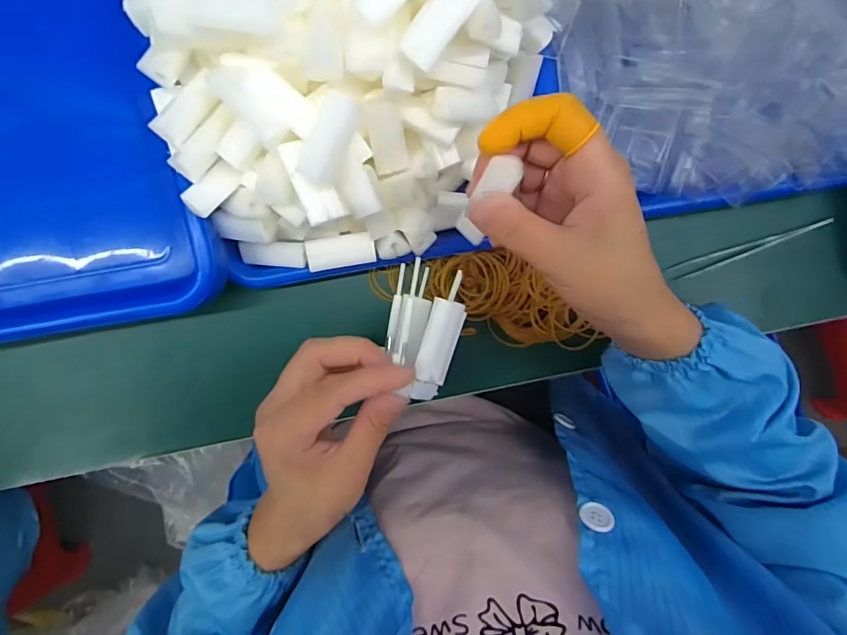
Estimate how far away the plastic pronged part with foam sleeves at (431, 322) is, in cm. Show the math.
Edges: (429, 267), (399, 394)
True size ≈ 7.2 cm
Size in pixels = √((429 − 399)² + (394 − 267)²) = 130 px
Focal length ≈ 480 px
Depth = focal length × true size / size in pixels = 480 × 7.2 / 130 = 26.6 cm
